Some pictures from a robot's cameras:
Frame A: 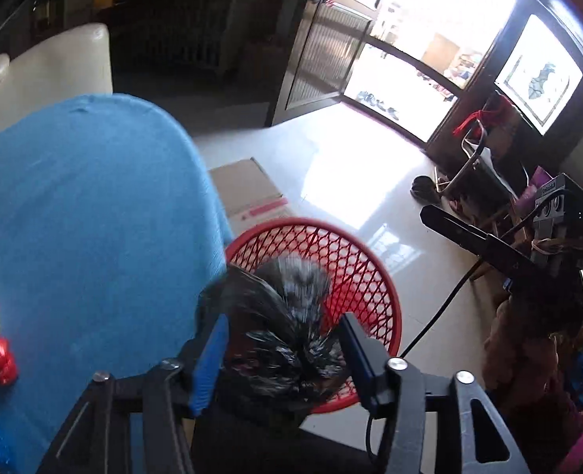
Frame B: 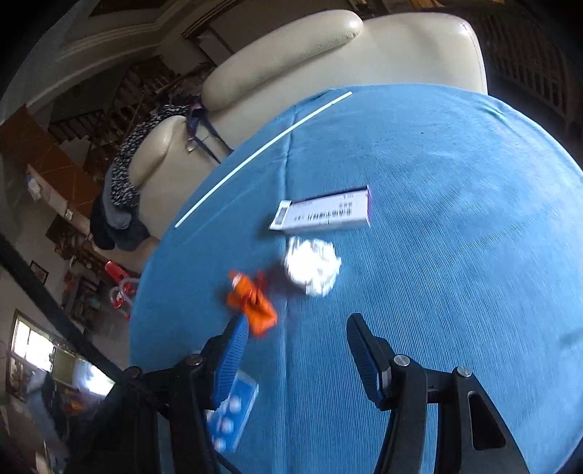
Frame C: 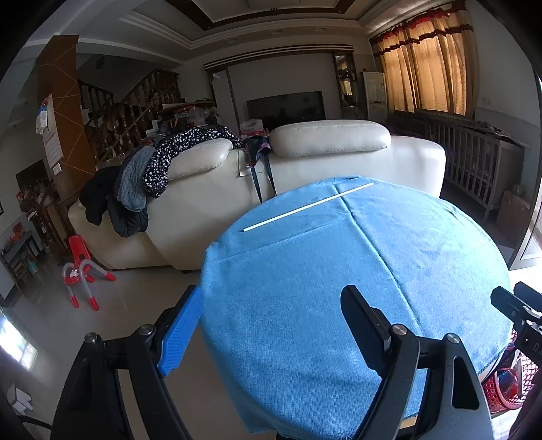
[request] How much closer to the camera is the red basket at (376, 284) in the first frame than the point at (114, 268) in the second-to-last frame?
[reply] 120 cm
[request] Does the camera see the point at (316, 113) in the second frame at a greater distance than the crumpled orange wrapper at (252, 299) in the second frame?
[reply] yes
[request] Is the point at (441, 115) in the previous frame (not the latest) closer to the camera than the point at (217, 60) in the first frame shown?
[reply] yes
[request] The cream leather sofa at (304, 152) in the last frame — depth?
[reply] ~77 cm
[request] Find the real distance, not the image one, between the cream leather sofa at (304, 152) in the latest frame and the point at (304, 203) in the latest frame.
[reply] ~23 cm
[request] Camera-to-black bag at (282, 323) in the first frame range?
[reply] ~12 cm
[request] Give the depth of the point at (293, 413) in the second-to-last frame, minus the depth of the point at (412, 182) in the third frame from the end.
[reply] -141 cm
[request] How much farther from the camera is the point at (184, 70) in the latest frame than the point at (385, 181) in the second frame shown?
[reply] 319 cm
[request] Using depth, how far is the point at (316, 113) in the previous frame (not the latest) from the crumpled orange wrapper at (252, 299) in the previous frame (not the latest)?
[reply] ~46 cm
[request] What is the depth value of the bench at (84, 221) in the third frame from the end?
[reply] ~19 cm
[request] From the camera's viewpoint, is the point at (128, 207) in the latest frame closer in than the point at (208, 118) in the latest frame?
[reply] yes
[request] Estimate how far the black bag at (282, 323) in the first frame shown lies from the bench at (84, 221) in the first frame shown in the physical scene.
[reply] ~23 cm
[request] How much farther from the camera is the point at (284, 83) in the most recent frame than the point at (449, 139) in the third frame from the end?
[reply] 199 cm
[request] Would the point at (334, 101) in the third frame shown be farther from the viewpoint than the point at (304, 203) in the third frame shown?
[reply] yes
